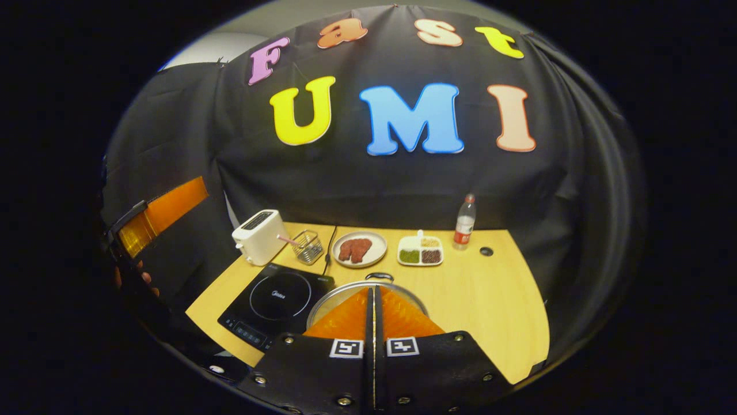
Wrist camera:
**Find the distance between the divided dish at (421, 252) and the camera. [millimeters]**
Close to 612 millimeters.

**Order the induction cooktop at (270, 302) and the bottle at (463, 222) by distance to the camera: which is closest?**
The induction cooktop, I think.

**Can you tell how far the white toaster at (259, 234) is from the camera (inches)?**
It's 23.2 inches away.

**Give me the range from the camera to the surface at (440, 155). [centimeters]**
Close to 59.0 centimeters.

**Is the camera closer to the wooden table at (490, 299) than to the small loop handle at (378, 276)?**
Yes

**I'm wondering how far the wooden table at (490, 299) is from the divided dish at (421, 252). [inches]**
Somewhere around 12.0 inches.

